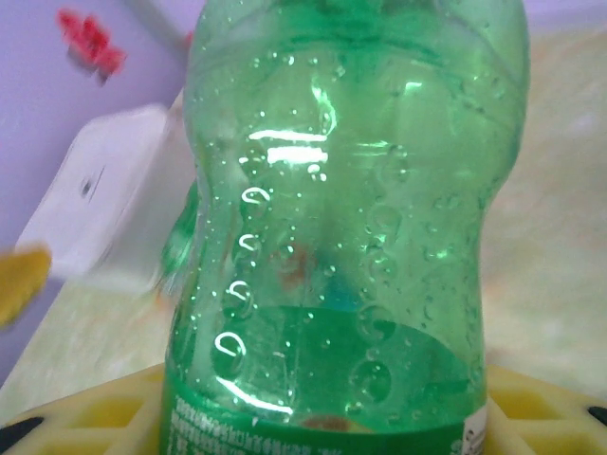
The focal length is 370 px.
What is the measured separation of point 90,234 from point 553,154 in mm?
510

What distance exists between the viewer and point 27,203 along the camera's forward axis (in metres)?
0.601

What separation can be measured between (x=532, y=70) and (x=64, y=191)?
2.040ft

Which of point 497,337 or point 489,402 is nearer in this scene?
point 489,402

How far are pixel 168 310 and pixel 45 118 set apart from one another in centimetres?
40.3

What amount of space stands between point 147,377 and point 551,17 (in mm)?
497

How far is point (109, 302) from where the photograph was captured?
52.6 centimetres

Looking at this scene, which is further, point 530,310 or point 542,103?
point 542,103

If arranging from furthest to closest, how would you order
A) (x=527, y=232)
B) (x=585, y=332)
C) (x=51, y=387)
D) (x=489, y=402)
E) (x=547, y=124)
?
(x=51, y=387), (x=547, y=124), (x=527, y=232), (x=585, y=332), (x=489, y=402)

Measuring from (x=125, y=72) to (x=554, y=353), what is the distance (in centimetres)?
76.5

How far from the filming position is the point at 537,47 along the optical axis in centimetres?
37.7

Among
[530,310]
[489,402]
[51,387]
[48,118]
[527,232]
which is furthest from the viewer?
[48,118]

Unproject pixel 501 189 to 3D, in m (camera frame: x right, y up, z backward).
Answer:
(0.176, 0.035, -0.331)

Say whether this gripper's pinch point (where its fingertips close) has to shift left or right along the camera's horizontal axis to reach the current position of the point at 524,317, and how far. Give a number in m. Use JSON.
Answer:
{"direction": "right", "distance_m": 0.166}

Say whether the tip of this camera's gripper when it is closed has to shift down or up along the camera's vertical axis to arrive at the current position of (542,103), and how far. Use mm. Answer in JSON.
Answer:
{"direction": "up", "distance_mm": 155}

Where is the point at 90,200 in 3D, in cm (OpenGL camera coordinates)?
(-29.1, 3.7, -49.4)

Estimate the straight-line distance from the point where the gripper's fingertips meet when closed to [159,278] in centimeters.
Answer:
44.8

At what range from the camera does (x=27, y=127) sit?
0.583 meters

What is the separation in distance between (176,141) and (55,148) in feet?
0.901

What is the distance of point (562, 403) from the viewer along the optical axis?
2.53 inches

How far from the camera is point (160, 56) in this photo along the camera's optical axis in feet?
2.384

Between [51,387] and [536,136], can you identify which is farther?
[51,387]

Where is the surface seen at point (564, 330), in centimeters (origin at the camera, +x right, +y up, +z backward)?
(18.8, -7.4, -26.5)

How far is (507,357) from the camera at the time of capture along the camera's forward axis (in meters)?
0.275

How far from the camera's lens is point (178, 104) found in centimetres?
68.1

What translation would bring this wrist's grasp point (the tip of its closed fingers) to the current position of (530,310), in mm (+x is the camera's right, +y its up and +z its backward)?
(170, -27, -188)

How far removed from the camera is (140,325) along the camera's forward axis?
18.72 inches
